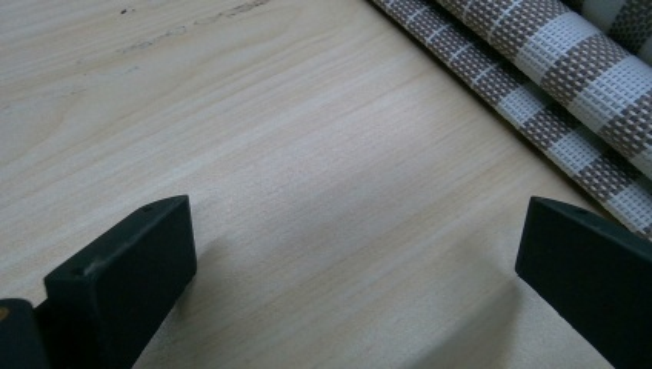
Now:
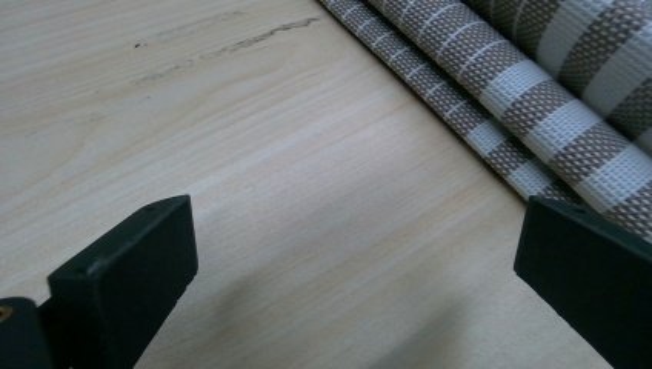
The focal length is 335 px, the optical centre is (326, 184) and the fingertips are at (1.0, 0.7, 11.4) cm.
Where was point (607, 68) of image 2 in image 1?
out of view
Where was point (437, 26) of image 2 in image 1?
out of view
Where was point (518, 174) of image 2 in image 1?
[561, 146]
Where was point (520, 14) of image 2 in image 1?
out of view
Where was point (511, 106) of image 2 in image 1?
[554, 65]
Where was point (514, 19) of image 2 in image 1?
out of view
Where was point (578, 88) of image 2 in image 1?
[636, 42]
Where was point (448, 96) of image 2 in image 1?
[475, 59]
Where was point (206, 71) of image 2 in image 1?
[201, 38]
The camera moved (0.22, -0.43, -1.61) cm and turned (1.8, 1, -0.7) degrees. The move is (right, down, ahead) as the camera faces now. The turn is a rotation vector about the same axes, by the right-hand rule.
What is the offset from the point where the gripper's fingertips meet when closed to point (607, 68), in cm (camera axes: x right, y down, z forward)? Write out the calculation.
Match in image 1: out of view, so can't triangulate
Estimated depth ≈ 10.9 cm
Right of the camera = (x − centre x) × depth ÷ focal length = (607 − 326) × 10.9 ÷ 335 = 9.1 cm
Down from the camera = (y − centre y) × depth ÷ focal length = (68 − 184) × 10.9 ÷ 335 = -3.8 cm
Offset = (right, down, depth) − fingertips = (9.1, -3.8, 10.9) − (1.0, 0.7, 11.4) = (8.1, -4.5, -0.5) cm
Between the fingers? no
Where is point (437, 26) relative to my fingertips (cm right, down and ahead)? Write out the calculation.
Match in image 1: out of view, so can't triangulate
Estimated depth ≈ 14.0 cm
Right of the camera = (x − centre x) × depth ÷ focal length = (437 − 326) × 14.0 ÷ 335 = 4.6 cm
Down from the camera = (y − centre y) × depth ÷ focal length = (26 − 184) × 14.0 ÷ 335 = -6.6 cm
Offset = (right, down, depth) − fingertips = (4.6, -6.6, 14.0) − (1.0, 0.7, 11.4) = (3.6, -7.3, 2.6) cm
Between the fingers? no
